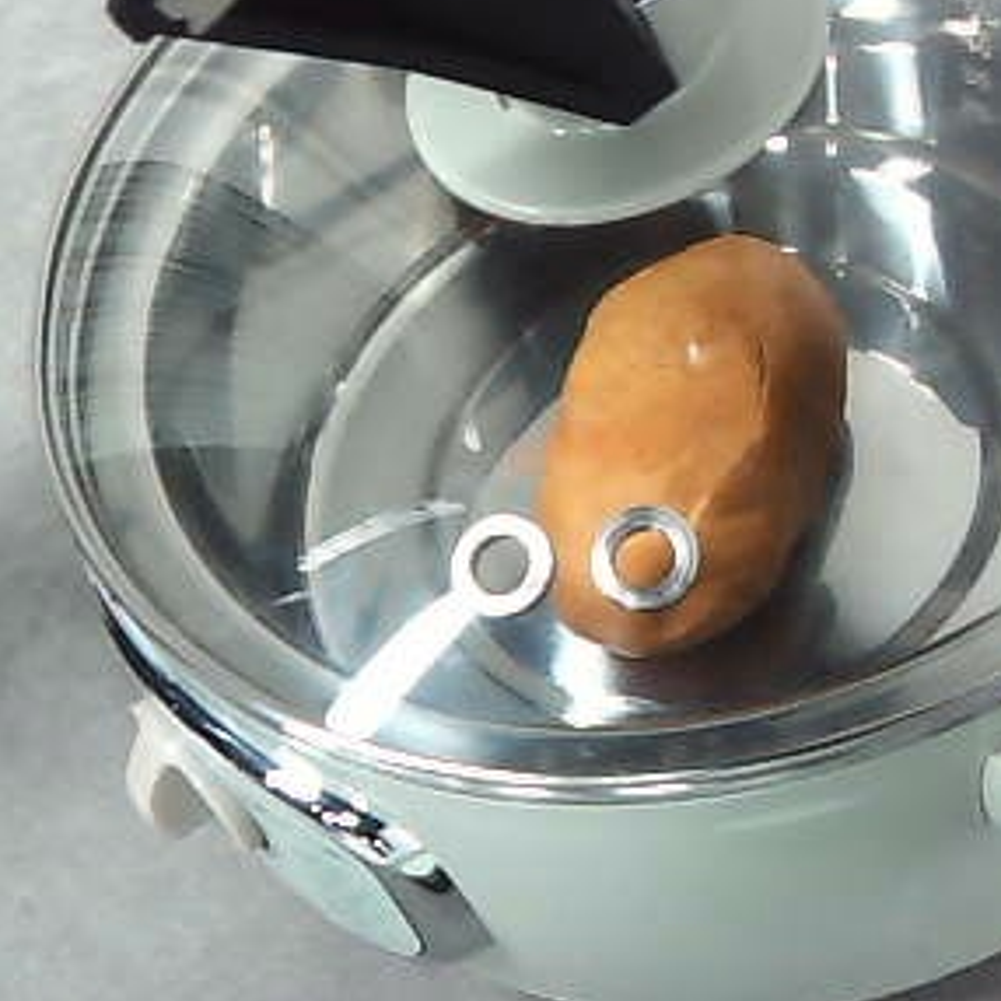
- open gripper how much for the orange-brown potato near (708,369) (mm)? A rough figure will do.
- 57 millimetres
